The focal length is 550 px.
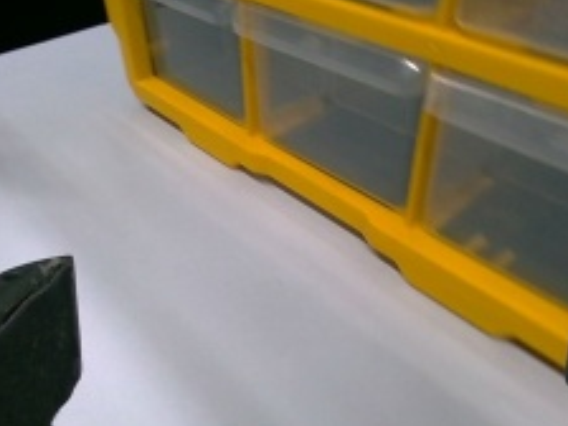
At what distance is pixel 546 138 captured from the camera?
189mm

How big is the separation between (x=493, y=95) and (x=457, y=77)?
16 millimetres

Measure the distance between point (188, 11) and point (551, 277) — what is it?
0.767 ft

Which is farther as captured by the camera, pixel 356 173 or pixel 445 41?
pixel 356 173

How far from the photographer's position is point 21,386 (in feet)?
0.233

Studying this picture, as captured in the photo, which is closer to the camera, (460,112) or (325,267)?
(460,112)

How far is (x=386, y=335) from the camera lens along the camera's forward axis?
0.248 metres

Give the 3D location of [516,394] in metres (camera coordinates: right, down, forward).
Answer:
(0.094, 0.073, 0.222)

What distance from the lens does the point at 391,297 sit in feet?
0.874

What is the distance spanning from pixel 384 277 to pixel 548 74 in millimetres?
127

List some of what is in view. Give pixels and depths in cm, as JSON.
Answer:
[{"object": "bottom drawers", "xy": [341, 107], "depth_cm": 27.8}]

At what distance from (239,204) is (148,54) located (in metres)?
0.152

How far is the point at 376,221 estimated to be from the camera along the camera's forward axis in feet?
0.903

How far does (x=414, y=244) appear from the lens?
0.260 m

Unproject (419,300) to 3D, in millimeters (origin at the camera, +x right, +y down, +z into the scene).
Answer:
(65, 42, 264)

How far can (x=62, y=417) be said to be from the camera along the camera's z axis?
0.717ft

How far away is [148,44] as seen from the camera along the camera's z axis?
40.1 cm

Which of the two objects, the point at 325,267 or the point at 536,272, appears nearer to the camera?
the point at 536,272
